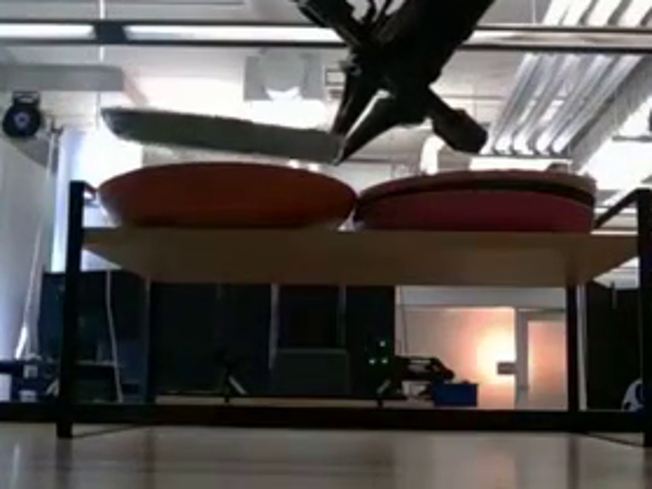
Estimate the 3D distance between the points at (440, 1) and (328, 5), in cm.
8.8
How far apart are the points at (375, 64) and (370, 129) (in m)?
0.049
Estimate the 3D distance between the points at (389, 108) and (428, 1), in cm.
8.4
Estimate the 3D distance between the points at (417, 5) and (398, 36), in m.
0.031
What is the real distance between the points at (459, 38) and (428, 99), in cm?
5.2
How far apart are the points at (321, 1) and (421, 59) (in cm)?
8.9
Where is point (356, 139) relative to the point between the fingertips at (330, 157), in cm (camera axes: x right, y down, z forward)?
2.1, -1.2, -1.3
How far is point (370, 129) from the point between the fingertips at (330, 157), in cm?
4.1
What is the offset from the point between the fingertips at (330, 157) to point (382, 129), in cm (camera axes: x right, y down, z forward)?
4.2, -1.9, -1.7
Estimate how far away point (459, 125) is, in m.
0.610
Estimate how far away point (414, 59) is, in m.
0.590
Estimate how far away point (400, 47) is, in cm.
58.5
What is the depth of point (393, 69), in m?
0.601
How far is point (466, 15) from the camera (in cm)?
59.3
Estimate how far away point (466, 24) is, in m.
0.593
